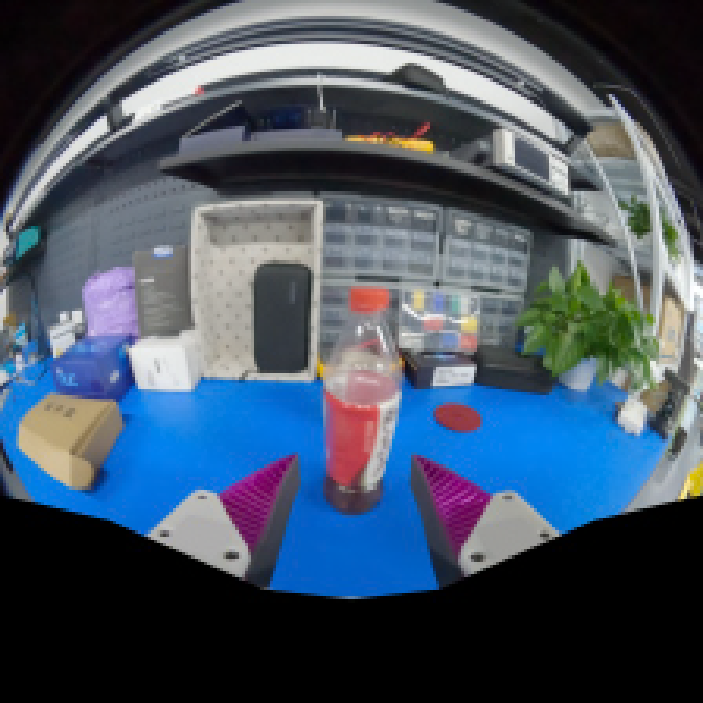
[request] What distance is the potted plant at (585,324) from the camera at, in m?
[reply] It's about 0.396 m away.
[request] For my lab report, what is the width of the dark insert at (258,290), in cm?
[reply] I'd put it at 10.2 cm.
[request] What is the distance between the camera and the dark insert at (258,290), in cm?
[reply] Somewhere near 47.2 cm.
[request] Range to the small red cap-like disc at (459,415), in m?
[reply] Roughly 0.451 m.
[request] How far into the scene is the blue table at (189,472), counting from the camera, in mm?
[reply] Its depth is about 281 mm.
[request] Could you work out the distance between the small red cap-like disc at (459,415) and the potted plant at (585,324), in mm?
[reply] 329 mm or so.
